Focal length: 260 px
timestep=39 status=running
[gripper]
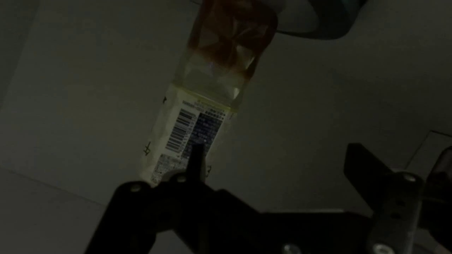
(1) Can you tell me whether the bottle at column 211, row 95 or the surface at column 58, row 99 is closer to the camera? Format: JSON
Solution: {"result": "bottle at column 211, row 95"}
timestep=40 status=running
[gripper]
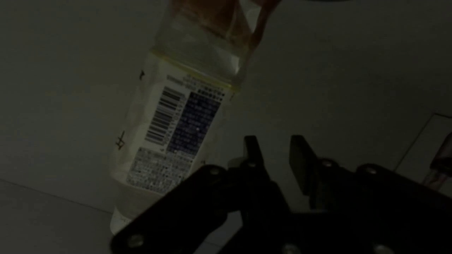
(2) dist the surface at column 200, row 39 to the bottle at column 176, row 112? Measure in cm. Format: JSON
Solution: {"result_cm": 4.7}
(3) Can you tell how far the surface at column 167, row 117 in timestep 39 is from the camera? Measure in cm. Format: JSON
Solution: {"result_cm": 20.3}
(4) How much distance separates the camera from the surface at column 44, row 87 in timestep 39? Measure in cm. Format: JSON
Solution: {"result_cm": 36.7}
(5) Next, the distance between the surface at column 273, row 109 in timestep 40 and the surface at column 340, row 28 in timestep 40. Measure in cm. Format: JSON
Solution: {"result_cm": 13.5}
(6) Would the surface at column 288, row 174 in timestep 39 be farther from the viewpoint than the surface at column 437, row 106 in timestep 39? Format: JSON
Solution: {"result": true}
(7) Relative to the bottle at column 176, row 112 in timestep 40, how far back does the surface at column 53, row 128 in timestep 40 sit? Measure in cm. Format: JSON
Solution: {"result_cm": 17.7}
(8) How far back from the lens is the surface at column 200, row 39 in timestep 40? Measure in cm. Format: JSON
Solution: {"result_cm": 15.7}
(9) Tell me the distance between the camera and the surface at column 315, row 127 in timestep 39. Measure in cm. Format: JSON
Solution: {"result_cm": 42.6}
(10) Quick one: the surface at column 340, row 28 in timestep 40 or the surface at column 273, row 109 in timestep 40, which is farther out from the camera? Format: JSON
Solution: {"result": "surface at column 273, row 109 in timestep 40"}
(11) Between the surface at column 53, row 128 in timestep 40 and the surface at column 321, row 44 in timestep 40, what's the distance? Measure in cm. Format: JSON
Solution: {"result_cm": 36.9}
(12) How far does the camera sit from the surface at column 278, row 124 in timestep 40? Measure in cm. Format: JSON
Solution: {"result_cm": 38.3}
